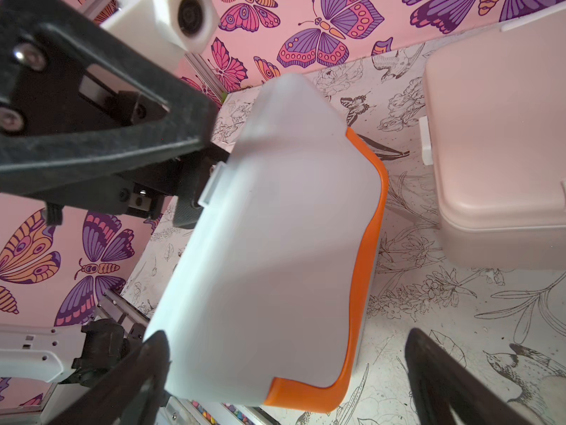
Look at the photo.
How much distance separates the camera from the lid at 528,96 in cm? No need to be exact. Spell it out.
twenty-one centimetres
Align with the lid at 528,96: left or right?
right
